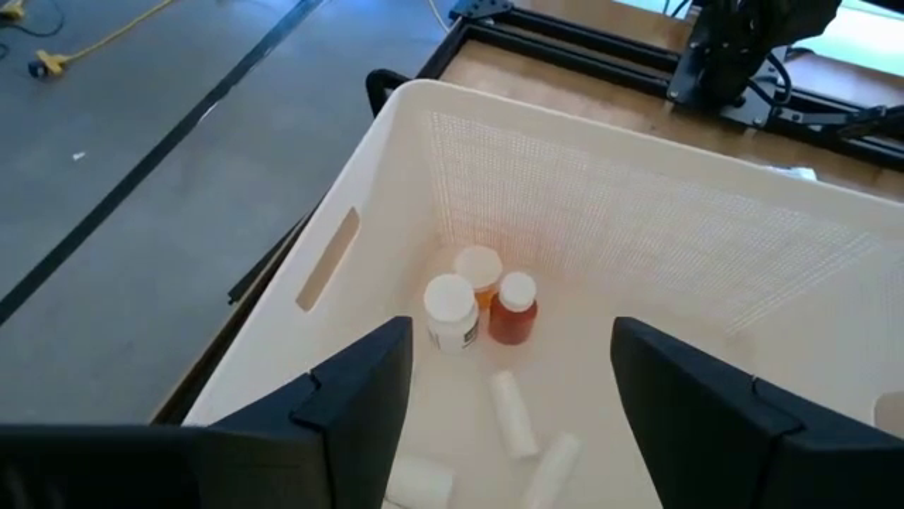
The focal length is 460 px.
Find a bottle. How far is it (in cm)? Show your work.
Pixel: (513, 308)
Edges: (491, 301), (536, 316)
Size in pixels = √((536 − 491)² + (316 − 301)²) = 47 px
True size ≈ 4.1 cm
Distance from the camera = focal length × true size ÷ size in pixels = 460 × 4.1 ÷ 47 = 40.1 cm
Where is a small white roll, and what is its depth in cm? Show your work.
Pixel: (513, 417)
Edges: (498, 372), (525, 457)
Size in pixels = √((525 − 498)² + (457 − 372)²) = 89 px
True size ≈ 7.9 cm
Distance from the camera = focal length × true size ÷ size in pixels = 460 × 7.9 ÷ 89 = 40.8 cm
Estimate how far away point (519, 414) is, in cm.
42.1
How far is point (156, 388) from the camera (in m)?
1.23
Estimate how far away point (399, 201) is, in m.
0.40
